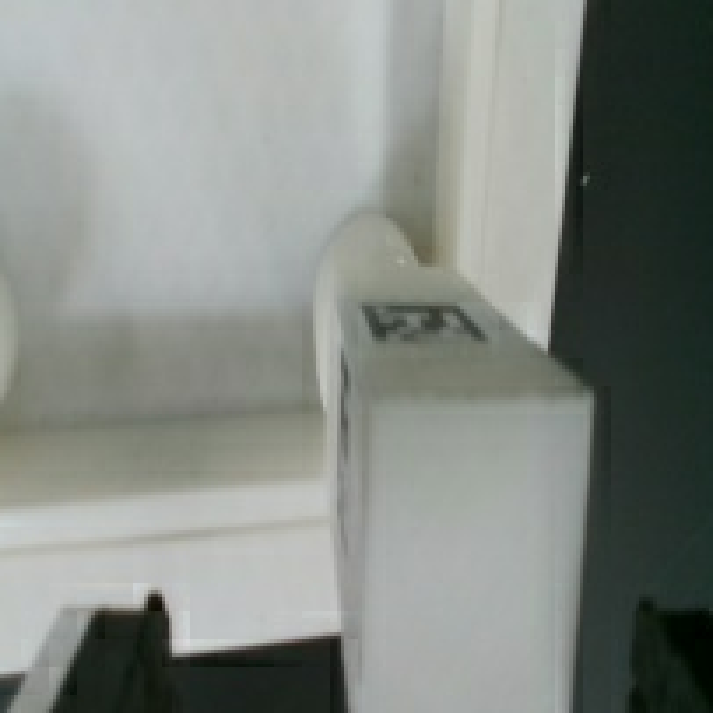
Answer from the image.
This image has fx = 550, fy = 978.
The distance between the lens and the point at x=15, y=440 is 15.8 centimetres.
The picture puts the point at x=187, y=623 at a depth of 14.7 centimetres.
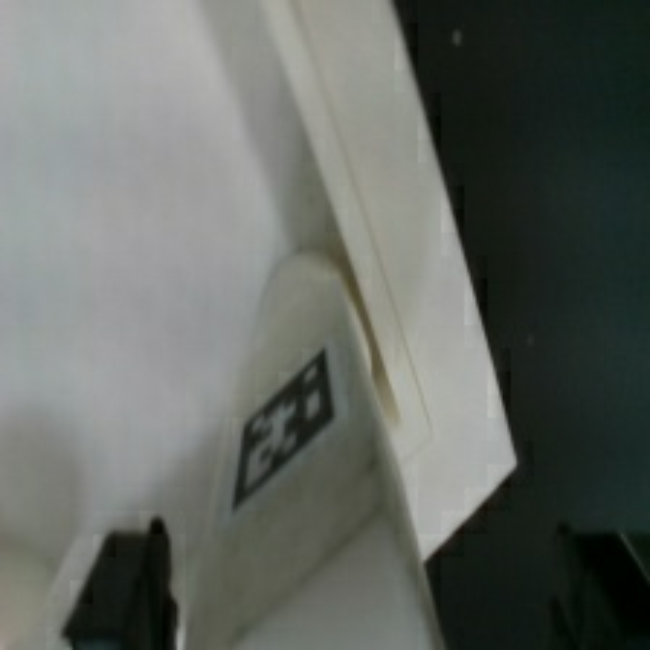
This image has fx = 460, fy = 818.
The distance between the lens and the point at x=448, y=280 is 12.8 centimetres.
The picture puts the leg at x=306, y=436 at a depth of 8.0 centimetres.
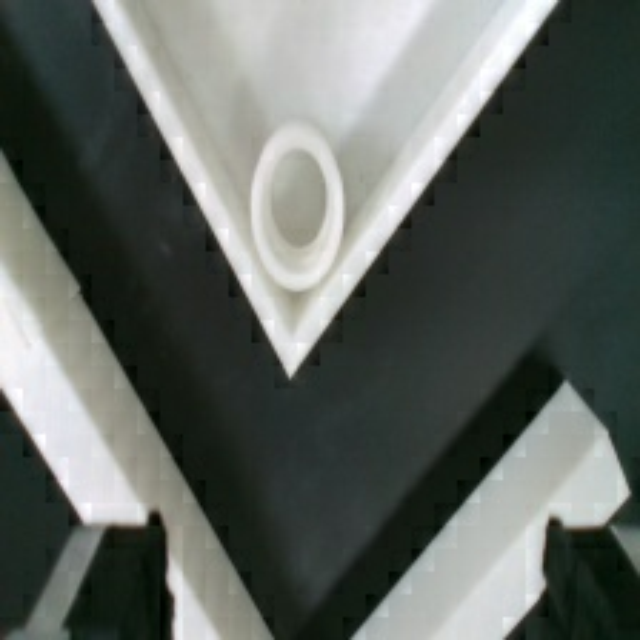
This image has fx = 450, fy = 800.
The distance between the lens and the point at x=52, y=510 is 20.6 centimetres.
The picture puts the tray at x=172, y=87 at a depth of 16.7 centimetres.
